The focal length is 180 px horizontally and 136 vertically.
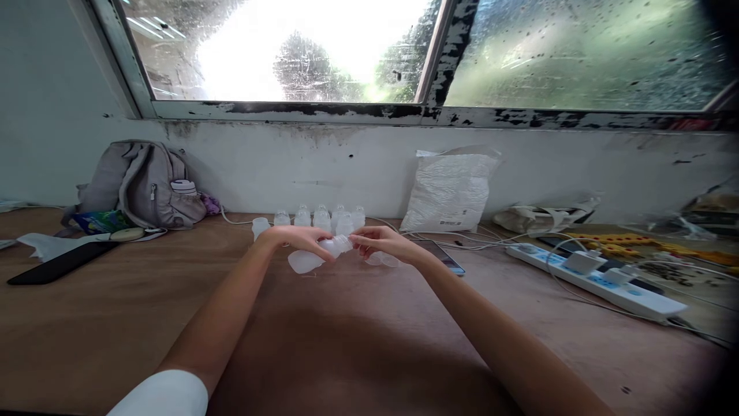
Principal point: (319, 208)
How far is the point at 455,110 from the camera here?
60.0 cm

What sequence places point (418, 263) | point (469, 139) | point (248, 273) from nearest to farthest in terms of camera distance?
point (248, 273) < point (418, 263) < point (469, 139)

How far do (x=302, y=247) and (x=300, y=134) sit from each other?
48.9cm

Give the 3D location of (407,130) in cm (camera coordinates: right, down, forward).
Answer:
(26.7, -31.4, 55.3)

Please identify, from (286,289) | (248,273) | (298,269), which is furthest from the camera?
(286,289)

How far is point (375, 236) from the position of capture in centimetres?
34.2

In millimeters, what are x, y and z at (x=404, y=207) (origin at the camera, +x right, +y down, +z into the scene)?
(329, -7, 708)

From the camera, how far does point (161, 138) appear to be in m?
0.60

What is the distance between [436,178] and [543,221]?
0.43 m

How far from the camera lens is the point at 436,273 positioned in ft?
0.86

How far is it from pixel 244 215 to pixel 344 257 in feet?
1.49

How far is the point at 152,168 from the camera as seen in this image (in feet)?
1.84

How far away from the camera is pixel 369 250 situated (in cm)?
34.5

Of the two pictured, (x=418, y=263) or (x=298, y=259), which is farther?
(x=298, y=259)

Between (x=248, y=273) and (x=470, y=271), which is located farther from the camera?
(x=470, y=271)

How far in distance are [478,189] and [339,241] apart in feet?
1.62

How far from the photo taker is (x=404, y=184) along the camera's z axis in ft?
2.15

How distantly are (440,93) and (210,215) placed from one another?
93.0 cm

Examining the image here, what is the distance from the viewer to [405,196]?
2.224ft

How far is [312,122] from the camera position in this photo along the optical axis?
0.58 m

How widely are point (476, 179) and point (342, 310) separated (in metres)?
0.57

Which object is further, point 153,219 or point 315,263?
point 153,219

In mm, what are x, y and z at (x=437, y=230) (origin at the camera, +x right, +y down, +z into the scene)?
(375, 91, 577)
